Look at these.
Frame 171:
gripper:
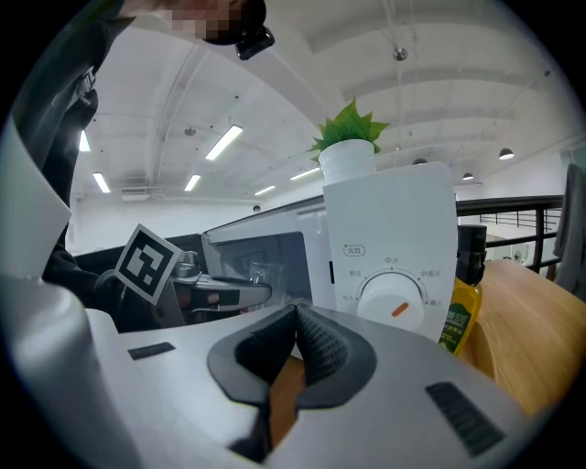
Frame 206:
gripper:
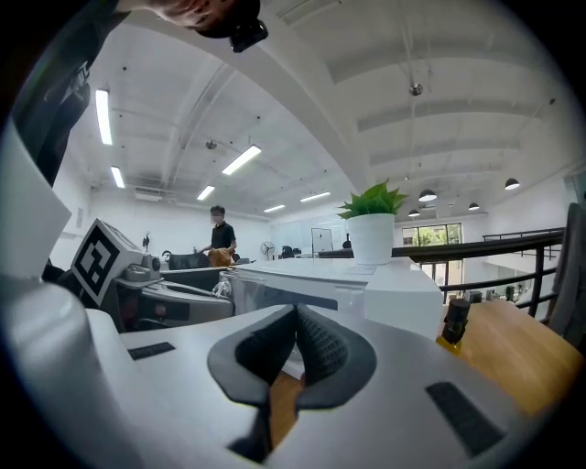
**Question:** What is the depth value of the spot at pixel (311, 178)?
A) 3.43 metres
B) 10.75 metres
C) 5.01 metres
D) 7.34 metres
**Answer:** C) 5.01 metres

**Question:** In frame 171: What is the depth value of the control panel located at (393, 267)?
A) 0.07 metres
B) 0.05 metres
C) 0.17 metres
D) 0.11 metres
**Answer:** A) 0.07 metres

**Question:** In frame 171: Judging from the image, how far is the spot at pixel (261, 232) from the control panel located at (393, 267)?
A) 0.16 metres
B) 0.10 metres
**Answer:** A) 0.16 metres

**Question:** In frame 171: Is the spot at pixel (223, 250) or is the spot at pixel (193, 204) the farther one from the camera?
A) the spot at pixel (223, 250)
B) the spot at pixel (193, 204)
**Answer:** B) the spot at pixel (193, 204)

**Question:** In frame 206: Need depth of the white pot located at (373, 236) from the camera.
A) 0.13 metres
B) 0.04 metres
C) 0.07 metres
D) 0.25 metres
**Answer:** D) 0.25 metres

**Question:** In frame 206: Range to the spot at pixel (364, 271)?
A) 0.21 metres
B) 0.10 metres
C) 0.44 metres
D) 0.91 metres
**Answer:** A) 0.21 metres

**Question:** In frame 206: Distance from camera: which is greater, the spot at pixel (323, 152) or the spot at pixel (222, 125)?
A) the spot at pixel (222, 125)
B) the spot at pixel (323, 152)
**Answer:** B) the spot at pixel (323, 152)

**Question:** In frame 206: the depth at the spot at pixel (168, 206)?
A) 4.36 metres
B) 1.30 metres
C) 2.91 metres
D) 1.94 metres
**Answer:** A) 4.36 metres

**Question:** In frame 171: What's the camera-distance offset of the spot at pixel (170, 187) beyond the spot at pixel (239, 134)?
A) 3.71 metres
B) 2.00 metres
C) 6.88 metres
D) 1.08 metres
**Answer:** B) 2.00 metres

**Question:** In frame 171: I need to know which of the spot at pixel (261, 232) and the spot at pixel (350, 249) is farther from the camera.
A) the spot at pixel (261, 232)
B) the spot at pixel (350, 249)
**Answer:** A) the spot at pixel (261, 232)

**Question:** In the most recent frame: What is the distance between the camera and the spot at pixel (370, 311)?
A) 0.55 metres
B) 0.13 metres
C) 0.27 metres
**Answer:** B) 0.13 metres

